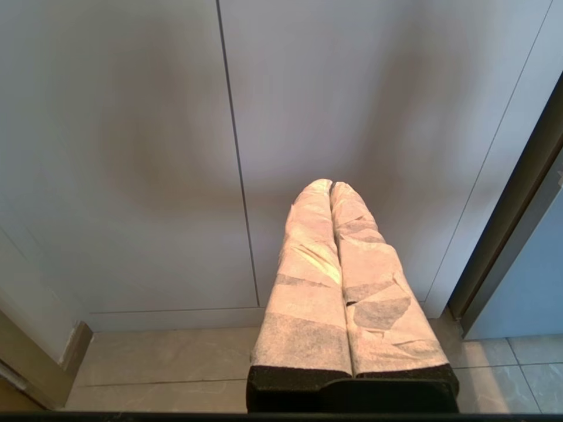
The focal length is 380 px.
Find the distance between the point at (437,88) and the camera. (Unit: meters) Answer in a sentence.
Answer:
In camera coordinates, the point at (437,88) has a depth of 0.606 meters.
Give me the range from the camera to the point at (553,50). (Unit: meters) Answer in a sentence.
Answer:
The range from the camera to the point at (553,50) is 0.566 meters.
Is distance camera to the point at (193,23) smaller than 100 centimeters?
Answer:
yes
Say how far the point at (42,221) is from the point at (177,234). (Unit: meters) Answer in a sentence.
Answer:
The point at (42,221) and the point at (177,234) are 0.257 meters apart.
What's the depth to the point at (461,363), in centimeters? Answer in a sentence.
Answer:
The depth of the point at (461,363) is 103.4 centimeters.
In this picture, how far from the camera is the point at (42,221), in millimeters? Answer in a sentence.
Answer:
From the lens, the point at (42,221) is about 774 millimeters away.
